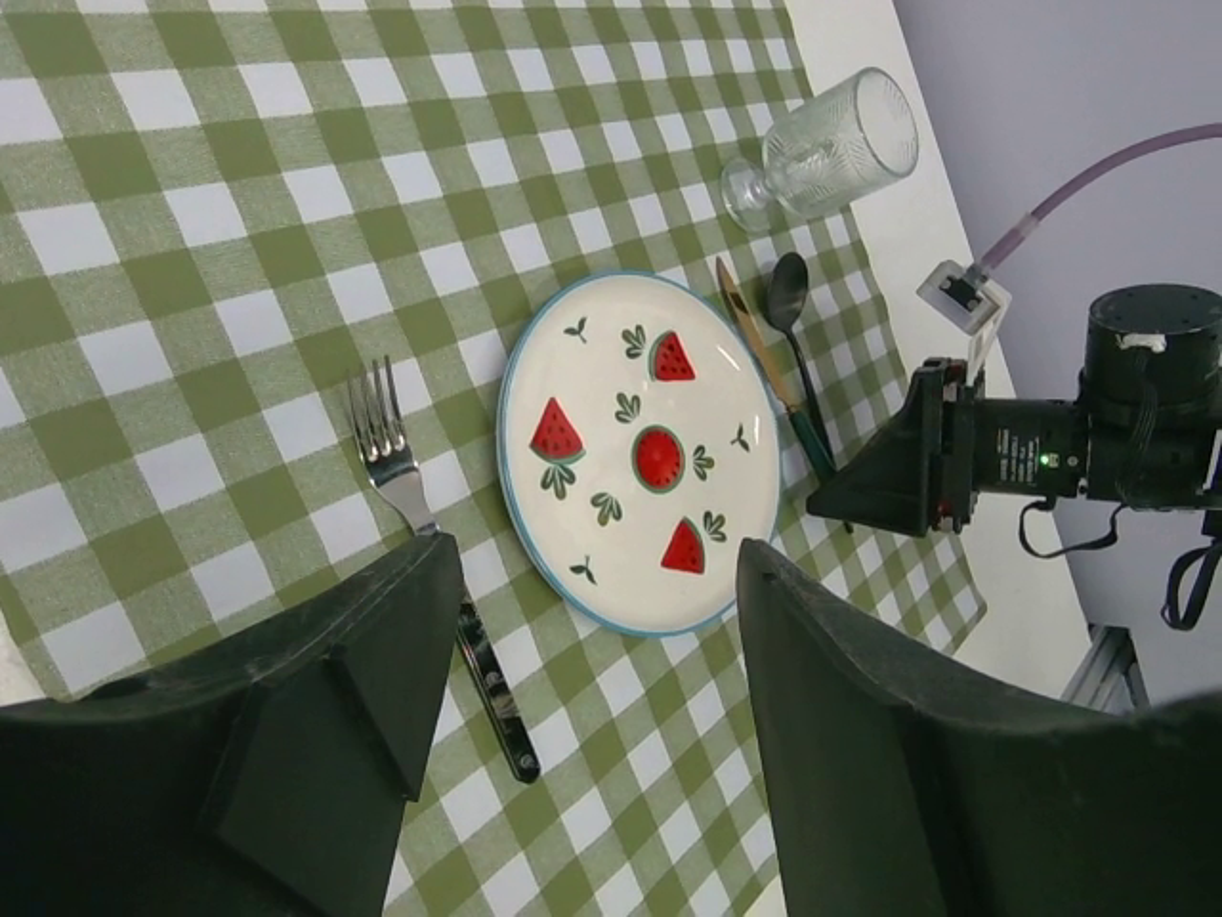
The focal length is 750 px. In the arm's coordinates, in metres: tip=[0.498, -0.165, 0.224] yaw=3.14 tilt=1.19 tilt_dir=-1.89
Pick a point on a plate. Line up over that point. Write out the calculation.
Plate: pixel (638, 453)
Spot straight below the gripper: (303, 576)
Gap right in the picture ≈ 0.176 m
Gap up in the picture ≈ 0.076 m
Picture right, in the arm's axes = (cos(yaw), sin(yaw)) = (cos(3.14), sin(3.14)) = (-1.000, 0.002)
Picture up, in the arm's axes = (-sin(yaw), cos(yaw)) = (-0.002, -1.000)
Move = gap right × picture right + gap up × picture up = 0.176 × (-1.000, 0.002) + 0.076 × (-0.002, -1.000) = (-0.176, -0.076) m
Target = tip + move = (0.498, -0.165) + (-0.176, -0.076) = (0.322, -0.241) m
Distance to move = √((-0.176)² + (-0.076)²) = 0.192 m
Already lined up (within 0.02 m)? 0.192 ≥ 0.02, so no
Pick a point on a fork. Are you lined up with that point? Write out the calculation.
Fork: pixel (379, 434)
Spot straight below the gripper: (303, 576)
Gap right in the picture ≈ 0.027 m
Gap up in the picture ≈ 0.066 m
Picture right, in the arm's axes = (cos(yaw), sin(yaw)) = (cos(3.14), sin(3.14)) = (-1.000, 0.002)
Picture up, in the arm's axes = (-sin(yaw), cos(yaw)) = (-0.002, -1.000)
Move = gap right × picture right + gap up × picture up = 0.027 × (-1.000, 0.002) + 0.066 × (-0.002, -1.000) = (-0.027, -0.066) m
Target = tip + move = (0.498, -0.165) + (-0.027, -0.066) = (0.471, -0.231) m
Distance to move = √((-0.027)² + (-0.066)²) = 0.071 m
Lined up (within 0.02 m)? 0.071 ≥ 0.02, so no
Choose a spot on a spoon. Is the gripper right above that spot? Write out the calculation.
Spoon: pixel (791, 277)
Spot straight below the gripper: (303, 576)
Gap right in the picture ≈ 0.305 m
Gap up in the picture ≈ 0.218 m
Picture right, in the arm's axes = (cos(yaw), sin(yaw)) = (cos(3.14), sin(3.14)) = (-1.000, 0.002)
Picture up, in the arm's axes = (-sin(yaw), cos(yaw)) = (-0.002, -1.000)
Move = gap right × picture right + gap up × picture up = 0.305 × (-1.000, 0.002) + 0.218 × (-0.002, -1.000) = (-0.305, -0.217) m
Target = tip + move = (0.498, -0.165) + (-0.305, -0.217) = (0.193, -0.382) m
Distance to move = √((-0.305)² + (-0.217)²) = 0.374 m
Lined up (within 0.02 m)? 0.374 ≥ 0.02, so no
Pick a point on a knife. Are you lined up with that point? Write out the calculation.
Knife: pixel (732, 297)
Spot straight below the gripper: (303, 576)
Gap right in the picture ≈ 0.259 m
Gap up in the picture ≈ 0.195 m
Picture right, in the arm's axes = (cos(yaw), sin(yaw)) = (cos(3.14), sin(3.14)) = (-1.000, 0.002)
Picture up, in the arm's axes = (-sin(yaw), cos(yaw)) = (-0.002, -1.000)
Move = gap right × picture right + gap up × picture up = 0.259 × (-1.000, 0.002) + 0.195 × (-0.002, -1.000) = (-0.259, -0.194) m
Target = tip + move = (0.498, -0.165) + (-0.259, -0.194) = (0.239, -0.359) m
Distance to move = √((-0.259)² + (-0.194)²) = 0.324 m
Lined up (within 0.02 m)? 0.324 ≥ 0.02, so no
